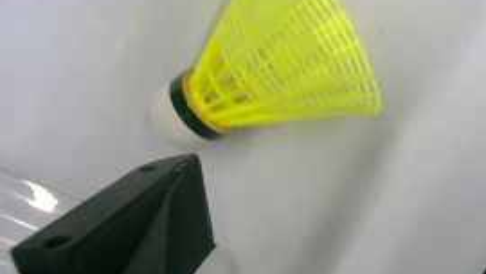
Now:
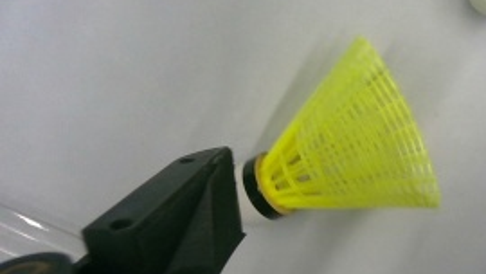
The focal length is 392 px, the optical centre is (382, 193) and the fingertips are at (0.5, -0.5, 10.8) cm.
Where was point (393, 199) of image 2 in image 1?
[338, 113]
